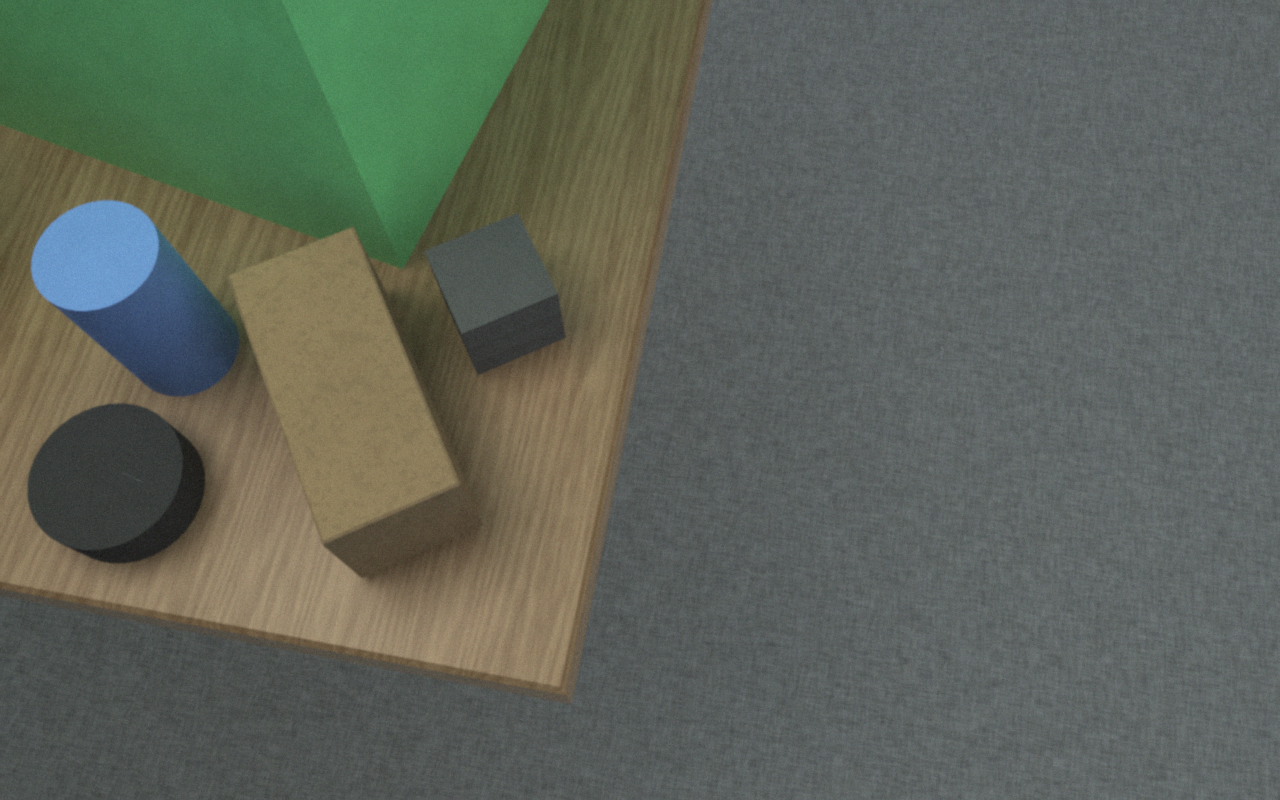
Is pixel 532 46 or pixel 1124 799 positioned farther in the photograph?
pixel 1124 799

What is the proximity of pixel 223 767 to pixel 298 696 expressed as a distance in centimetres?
8.5

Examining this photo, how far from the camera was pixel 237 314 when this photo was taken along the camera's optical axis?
37.6 cm

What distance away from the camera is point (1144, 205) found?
1141mm

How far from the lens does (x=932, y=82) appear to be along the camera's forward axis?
120.4cm

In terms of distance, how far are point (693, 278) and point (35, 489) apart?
83.3 cm

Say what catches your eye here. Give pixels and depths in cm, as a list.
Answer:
- box (352,405): 31.4 cm
- cylinder (135,297): 30.8 cm

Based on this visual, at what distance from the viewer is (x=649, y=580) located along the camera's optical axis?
39.20 inches

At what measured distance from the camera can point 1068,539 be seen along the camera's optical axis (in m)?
1.006

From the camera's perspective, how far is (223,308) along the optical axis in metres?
0.365

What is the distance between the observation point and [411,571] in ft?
1.118

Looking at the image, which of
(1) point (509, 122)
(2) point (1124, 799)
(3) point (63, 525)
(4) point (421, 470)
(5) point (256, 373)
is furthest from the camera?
(2) point (1124, 799)

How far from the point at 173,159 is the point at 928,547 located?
2.624 ft

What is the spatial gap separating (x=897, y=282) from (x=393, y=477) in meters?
0.885

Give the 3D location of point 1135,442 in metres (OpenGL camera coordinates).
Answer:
(0.486, -0.042, -1.041)

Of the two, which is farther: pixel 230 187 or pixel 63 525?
pixel 230 187

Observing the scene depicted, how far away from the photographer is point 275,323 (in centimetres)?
32.4

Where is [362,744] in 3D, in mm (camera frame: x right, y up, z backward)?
(-247, -306, -944)
